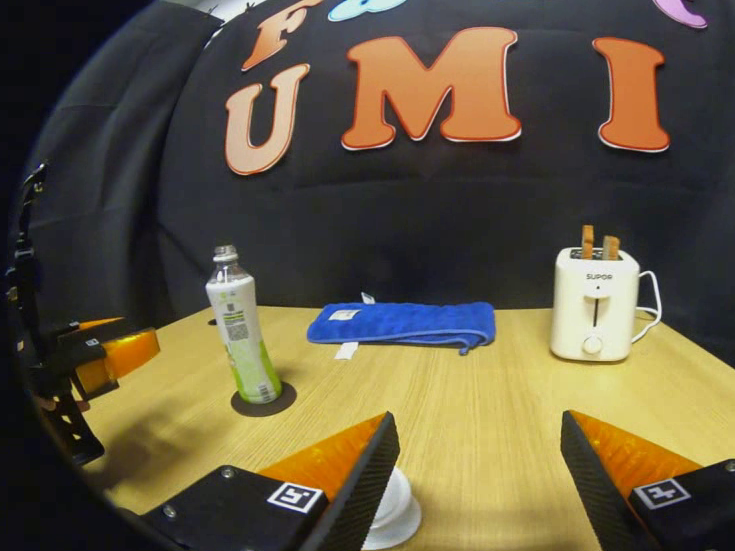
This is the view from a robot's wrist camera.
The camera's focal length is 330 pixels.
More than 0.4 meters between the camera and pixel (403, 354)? yep
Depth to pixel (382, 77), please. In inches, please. It's roughly 23.3 inches from the lens.
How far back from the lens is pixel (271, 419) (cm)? 35.5 centimeters or so.
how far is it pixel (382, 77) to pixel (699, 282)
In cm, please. Estimated: 89.4 centimeters.
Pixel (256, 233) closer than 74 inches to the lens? yep
